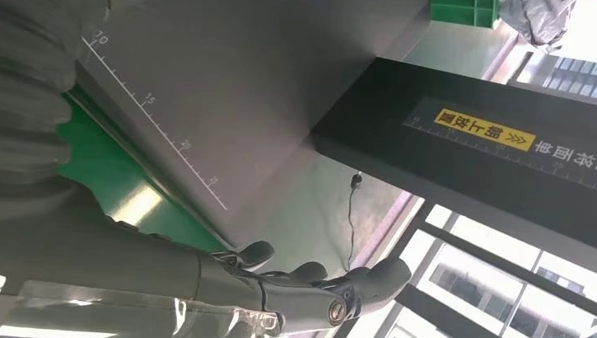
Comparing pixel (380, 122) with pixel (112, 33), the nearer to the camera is pixel (112, 33).
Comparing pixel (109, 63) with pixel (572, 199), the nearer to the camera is pixel (109, 63).
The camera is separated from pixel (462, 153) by 33.5 centimetres.
